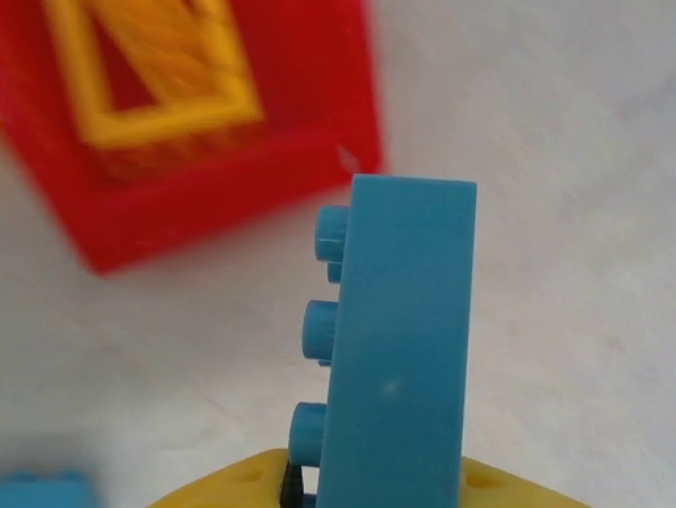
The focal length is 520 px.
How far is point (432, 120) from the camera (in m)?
0.252
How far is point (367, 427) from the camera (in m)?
0.065
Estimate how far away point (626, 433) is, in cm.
23.5
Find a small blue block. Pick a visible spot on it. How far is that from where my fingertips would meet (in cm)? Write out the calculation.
Where the fingertips would meet: pixel (369, 486), depth ≈ 9.3 cm
Small blue block: pixel (393, 338), depth ≈ 6.8 cm
Ahead = object depth - fingertip depth = 6.8 - 9.3 = -2.5 cm
Right of the fingertips ≈ 0.3 cm
Down from the fingertips ≈ -2.9 cm
Straight-line distance = sqrt(ahead^2 + right^2 + down^2) = sqrt((-2.5)^2 + 0.3^2 + (-2.9)^2) = 3.8 cm
